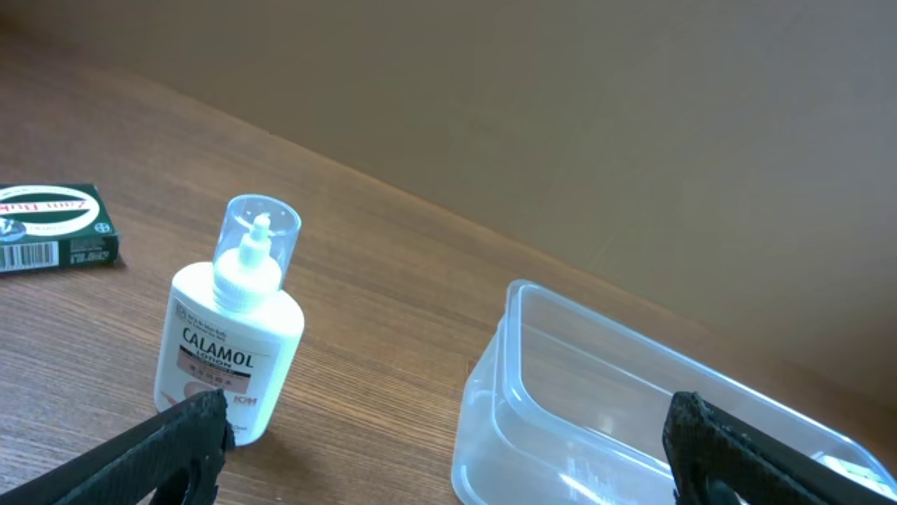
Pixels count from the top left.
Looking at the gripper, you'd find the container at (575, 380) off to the right in this shot.
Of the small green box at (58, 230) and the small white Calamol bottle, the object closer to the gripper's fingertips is the small white Calamol bottle.
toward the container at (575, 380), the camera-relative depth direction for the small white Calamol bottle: farther
